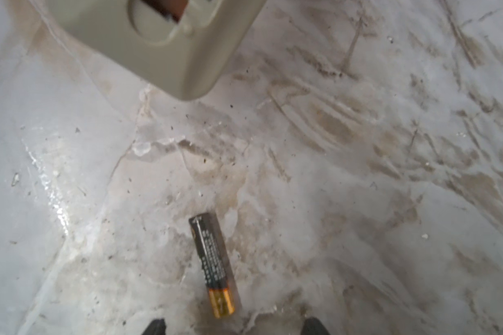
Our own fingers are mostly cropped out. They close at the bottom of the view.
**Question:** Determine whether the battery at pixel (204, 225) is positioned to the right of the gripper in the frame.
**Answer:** No

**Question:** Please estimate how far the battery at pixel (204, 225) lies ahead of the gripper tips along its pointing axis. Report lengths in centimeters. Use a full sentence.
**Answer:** The fingertips would draw level with the battery at pixel (204, 225) after a forward move of 4 cm.

